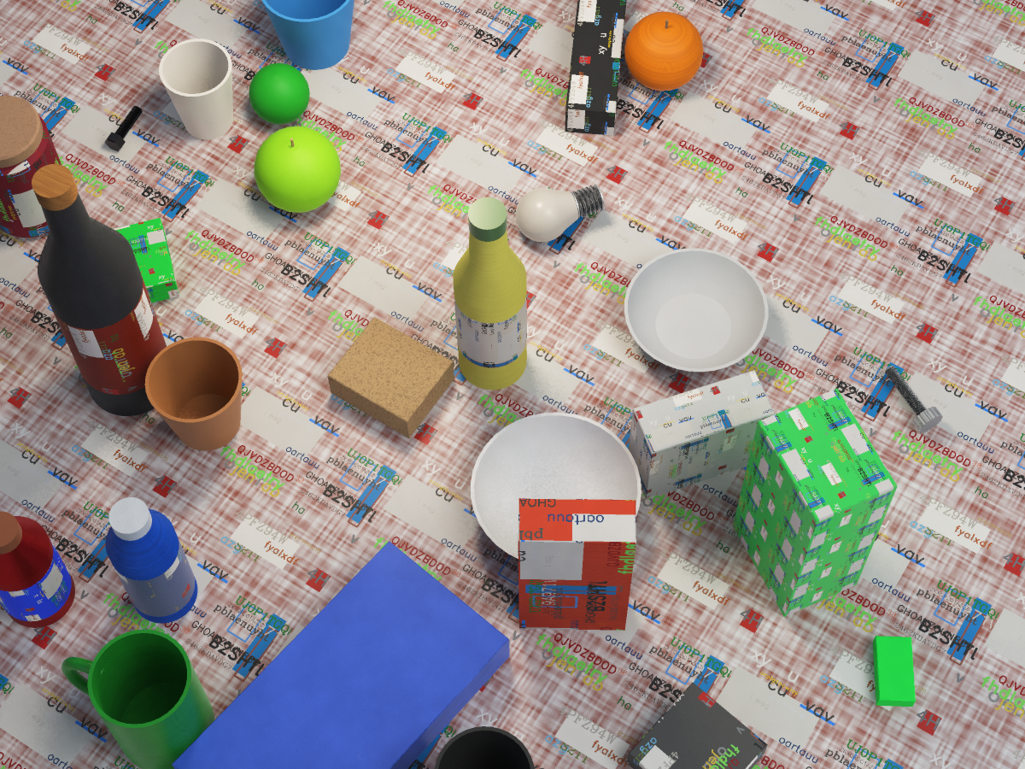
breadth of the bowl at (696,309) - 0.12 m
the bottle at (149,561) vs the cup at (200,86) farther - The cup
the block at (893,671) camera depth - 1.45 m
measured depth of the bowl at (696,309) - 1.62 m
